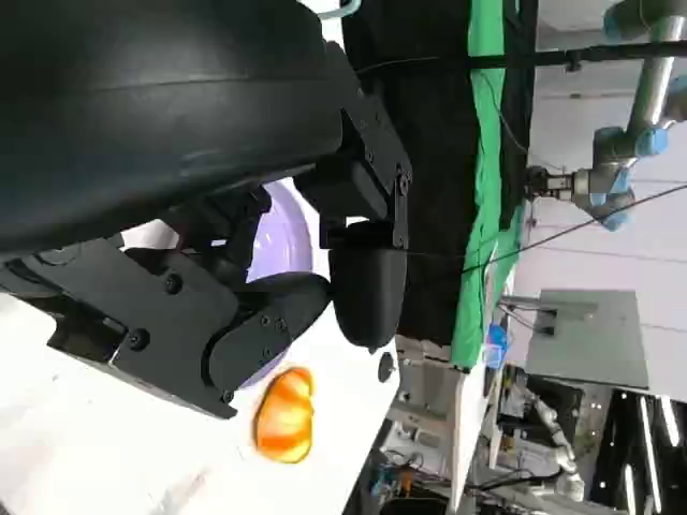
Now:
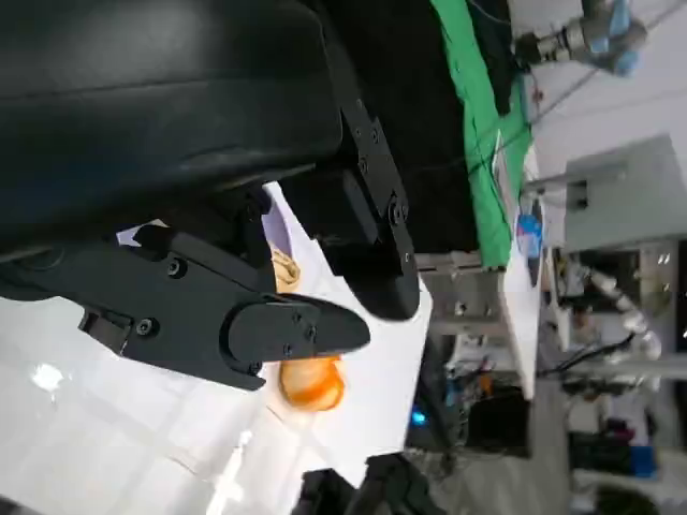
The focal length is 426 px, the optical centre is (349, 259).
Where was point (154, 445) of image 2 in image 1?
[122, 452]
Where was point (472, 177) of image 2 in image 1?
[465, 276]
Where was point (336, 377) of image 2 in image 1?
[309, 433]
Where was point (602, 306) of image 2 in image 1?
[535, 435]
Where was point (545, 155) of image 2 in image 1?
[524, 276]
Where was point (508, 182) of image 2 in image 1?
[491, 291]
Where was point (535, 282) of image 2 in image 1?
[486, 393]
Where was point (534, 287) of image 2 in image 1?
[484, 396]
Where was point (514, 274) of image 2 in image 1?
[473, 378]
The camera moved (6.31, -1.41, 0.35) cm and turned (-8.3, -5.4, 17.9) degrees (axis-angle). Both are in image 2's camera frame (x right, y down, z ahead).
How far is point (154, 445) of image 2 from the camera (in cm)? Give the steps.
In image 1: (122, 452)
Lens distortion: small
Without the rotation = (122, 452) rotated by (8.3, 5.4, -17.9) degrees = (236, 425)
Parallax in x = 236 - 154 = 82 px
Pixels from centre = 236 - 349 = -113 px
Depth = (focal length × move right - pixels from centre × move ahead) / parallax = (426 × 6.31 - (-113) × 0.35) / 82 = (2688.06 - (-39.55)) / 82 = 2727.61 / 82 = 33.3 cm
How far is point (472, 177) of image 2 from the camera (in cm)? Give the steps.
In image 1: (465, 276)
Lens distortion: small
Without the rotation = (465, 276) rotated by (8.3, 5.4, -17.9) degrees = (500, 170)
Parallax in x = 500 - 472 = 28 px
Pixels from centre = 500 - 349 = 151 px
Depth = (focal length × move right - pixels from centre × move ahead) / parallax = (426 × 6.31 - 151 × 0.35) / 28 = (2688.06 - 52.85) / 28 = 2635.21 / 28 = 94.1 cm
